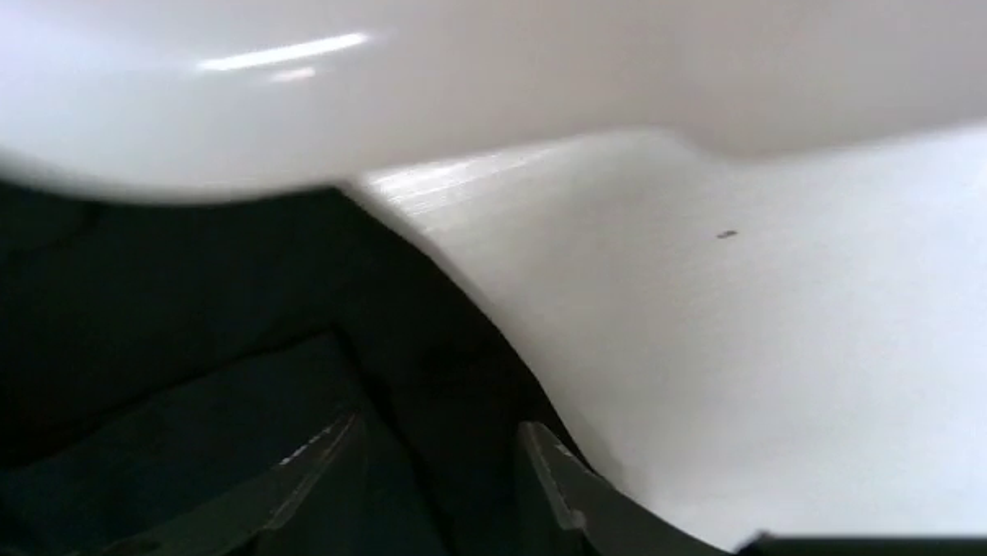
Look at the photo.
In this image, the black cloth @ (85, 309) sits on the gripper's left.
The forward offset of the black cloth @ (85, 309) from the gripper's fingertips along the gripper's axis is 4.1 cm.
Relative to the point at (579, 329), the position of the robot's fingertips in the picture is lower.
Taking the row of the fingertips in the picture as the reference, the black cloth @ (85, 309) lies above it.
